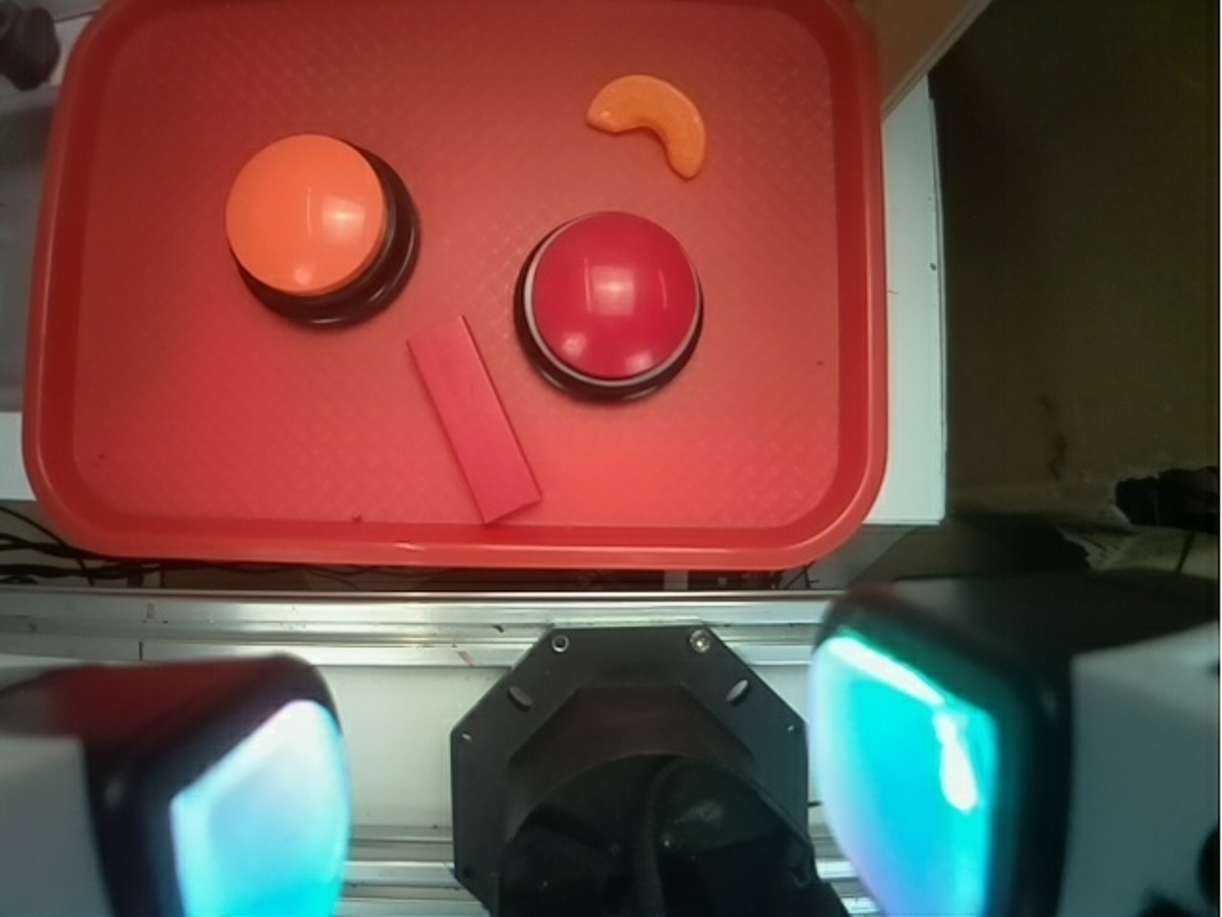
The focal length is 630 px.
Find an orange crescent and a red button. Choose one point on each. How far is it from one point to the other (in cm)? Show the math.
Orange crescent: at (652, 115), depth ≈ 28.6 cm
Red button: at (611, 300), depth ≈ 26.2 cm
Gap across the image ≈ 9.6 cm
Depth gap = 28.6 - 26.2 = 2.4 cm
Straight-line distance = sqrt(gap across the image^2 + depth gap^2) = sqrt(9.6^2 + 2.4^2) = 9.9 cm
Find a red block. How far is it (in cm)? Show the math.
Position in the image: (472, 419)
Opposite edges: (435, 329), (513, 512)
Apparent size = sqrt((513 - 435)^2 + (512 - 329)^2) = 199 px
True size ≈ 8.9 cm
Distance from the camera = focal length * true size / apparent size = 630 * 8.9 / 199 = 28.2 cm
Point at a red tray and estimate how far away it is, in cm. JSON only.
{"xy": [842, 287], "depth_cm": 30.0}
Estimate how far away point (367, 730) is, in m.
0.287
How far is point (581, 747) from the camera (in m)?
0.217
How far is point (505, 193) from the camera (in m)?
0.296
